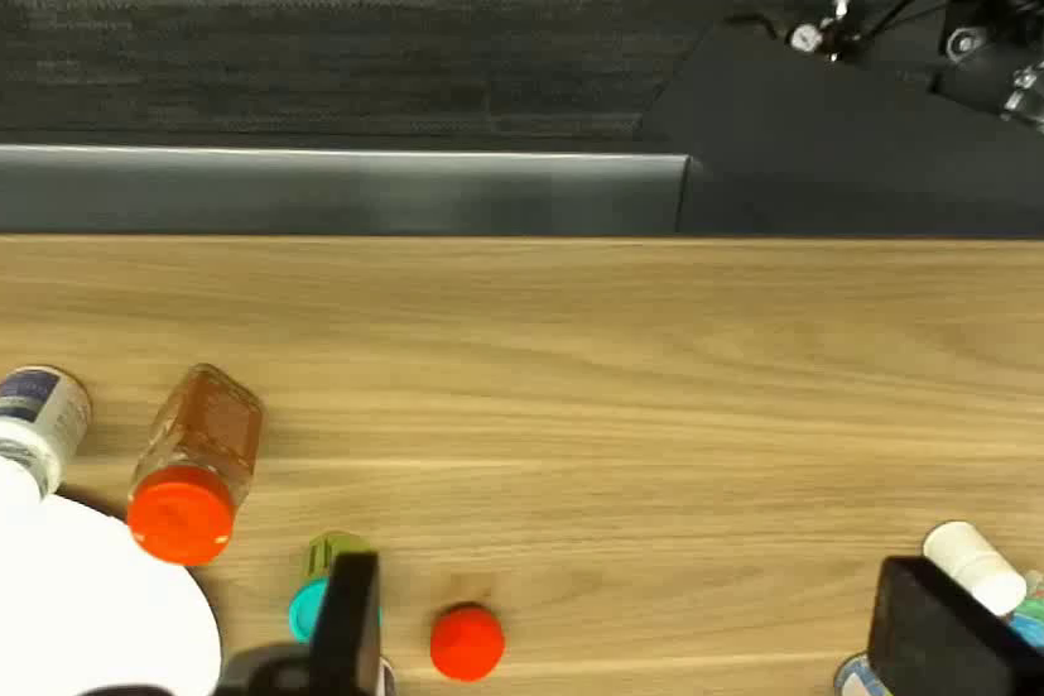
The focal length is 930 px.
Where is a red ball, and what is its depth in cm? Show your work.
Pixel: (470, 642)
Endpoints: (467, 604), (467, 680)
Size in pixels = 680 - 604 = 76 px
Physical size ≈ 4.4 cm
Depth = focal length * physical size / size in pixels = 930 * 4.4 / 76 = 53.8 cm
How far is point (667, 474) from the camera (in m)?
0.53
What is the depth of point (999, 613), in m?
0.54
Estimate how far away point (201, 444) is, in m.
0.41
